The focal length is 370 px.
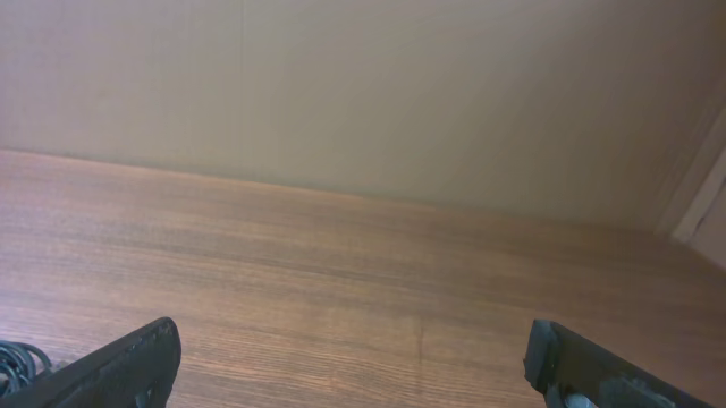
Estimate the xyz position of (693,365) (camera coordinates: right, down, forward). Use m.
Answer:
(0.331, 0.161, 0.362)

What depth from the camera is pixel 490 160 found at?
2.026 feet

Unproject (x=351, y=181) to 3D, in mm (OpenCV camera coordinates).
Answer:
(-14, -37, 645)

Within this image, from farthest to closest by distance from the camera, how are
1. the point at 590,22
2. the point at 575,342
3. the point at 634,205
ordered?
1. the point at 634,205
2. the point at 590,22
3. the point at 575,342

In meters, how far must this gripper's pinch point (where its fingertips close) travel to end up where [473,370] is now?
0.277

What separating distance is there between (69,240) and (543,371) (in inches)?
19.99

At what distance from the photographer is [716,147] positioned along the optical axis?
583 millimetres

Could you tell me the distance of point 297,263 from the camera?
44.0 cm

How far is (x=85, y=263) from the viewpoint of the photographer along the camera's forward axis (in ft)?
1.287

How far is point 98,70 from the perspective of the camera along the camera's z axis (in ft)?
1.918

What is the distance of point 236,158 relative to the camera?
63.5cm

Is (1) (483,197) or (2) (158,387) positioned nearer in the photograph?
(2) (158,387)

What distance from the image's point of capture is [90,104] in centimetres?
60.8

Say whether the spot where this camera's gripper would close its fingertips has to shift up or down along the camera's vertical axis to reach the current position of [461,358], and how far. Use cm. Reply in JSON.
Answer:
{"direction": "down", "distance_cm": 10.8}

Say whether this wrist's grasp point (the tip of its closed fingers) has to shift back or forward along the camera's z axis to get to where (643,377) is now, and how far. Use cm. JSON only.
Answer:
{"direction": "back", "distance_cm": 3.1}

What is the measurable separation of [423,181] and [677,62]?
0.413 m

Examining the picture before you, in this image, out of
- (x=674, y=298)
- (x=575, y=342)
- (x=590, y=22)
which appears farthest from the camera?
(x=590, y=22)

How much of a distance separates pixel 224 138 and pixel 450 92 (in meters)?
0.381

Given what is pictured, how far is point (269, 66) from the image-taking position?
0.570 m

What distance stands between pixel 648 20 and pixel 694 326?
0.418m

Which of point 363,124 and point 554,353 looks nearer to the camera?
point 554,353

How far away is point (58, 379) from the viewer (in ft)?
0.200

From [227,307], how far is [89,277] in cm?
15.2

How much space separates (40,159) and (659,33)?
0.994m

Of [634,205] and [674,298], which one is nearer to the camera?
[674,298]

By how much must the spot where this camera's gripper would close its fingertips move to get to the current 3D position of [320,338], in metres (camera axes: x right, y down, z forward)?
(-0.036, 0.090, 0.243)

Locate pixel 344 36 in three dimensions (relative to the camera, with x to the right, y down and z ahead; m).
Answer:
(-0.023, -0.249, 0.548)
